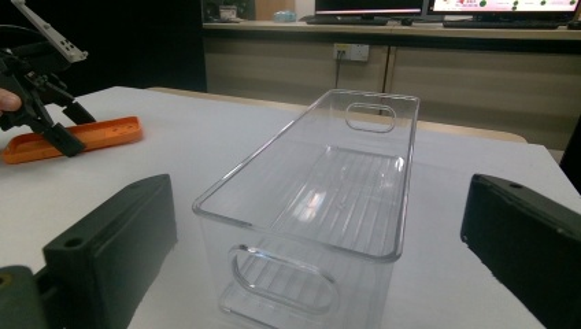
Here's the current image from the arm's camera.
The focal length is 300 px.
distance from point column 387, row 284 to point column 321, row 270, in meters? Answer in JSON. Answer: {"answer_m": 0.028}
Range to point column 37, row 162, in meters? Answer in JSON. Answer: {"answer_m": 0.348}
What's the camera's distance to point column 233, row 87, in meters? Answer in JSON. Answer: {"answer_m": 1.762}
